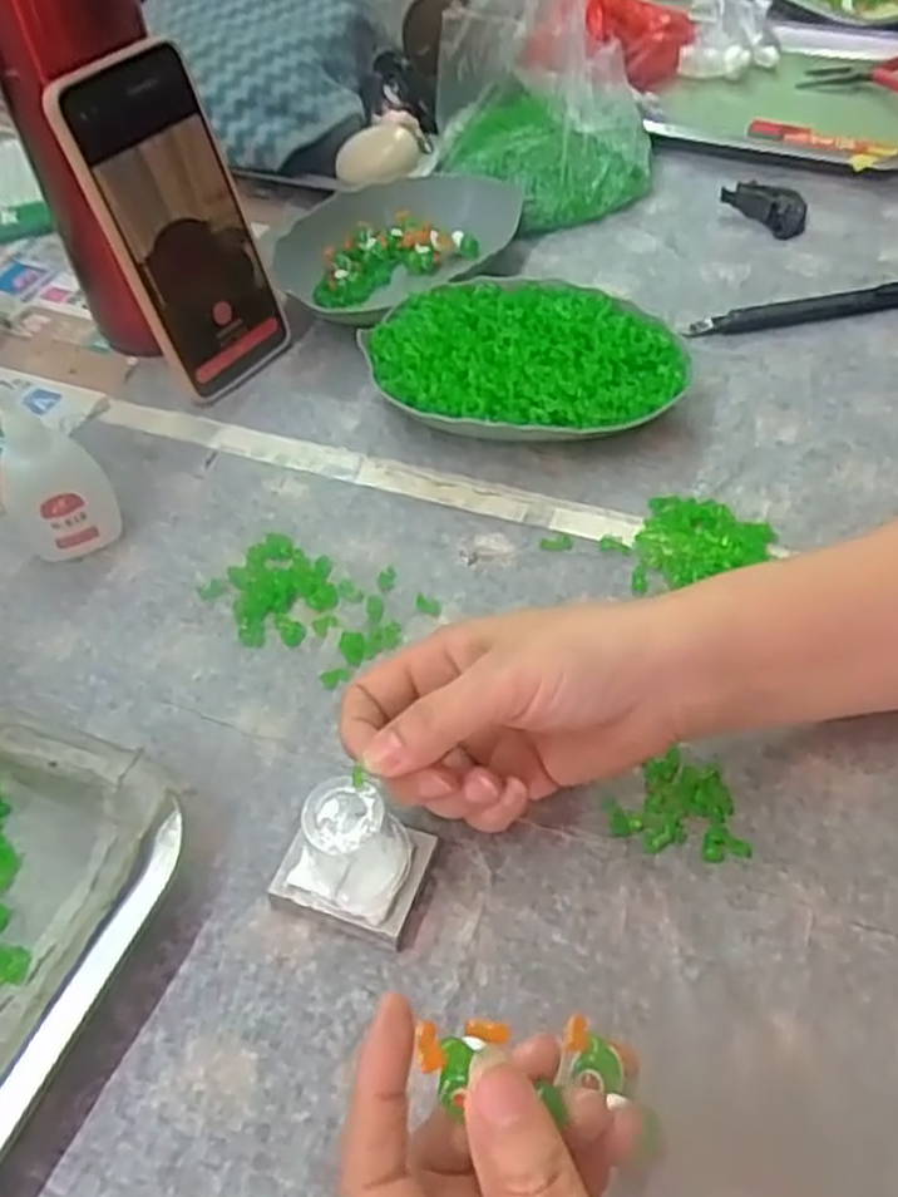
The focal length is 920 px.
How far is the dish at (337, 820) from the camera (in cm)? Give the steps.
Edge pixels: (300, 815), (385, 814)
Real size parallel to the image plane ≈ 2.8 cm
Apparent size = √((385 − 300)² + (815 − 814)²) = 85 px
Depth = focal length × real size / apparent size = 920 × 2.8 / 85 = 30.3 cm
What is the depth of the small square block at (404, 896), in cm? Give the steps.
Edge pixels: (287, 848), (419, 897)
Real size parallel to the image plane ≈ 5.0 cm
Apparent size = √((419 − 287)² + (897 − 848)²) = 141 px
Depth = focal length × real size / apparent size = 920 × 5.0 / 141 = 32.6 cm
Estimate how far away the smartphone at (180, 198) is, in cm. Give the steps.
Edge pixels: (101, 58), (250, 376)
Real size parallel to the image plane ≈ 18.2 cm
Apparent size = √((250 − 101)² + (376 − 58)²) = 351 px
Depth = focal length × real size / apparent size = 920 × 18.2 / 351 = 47.7 cm
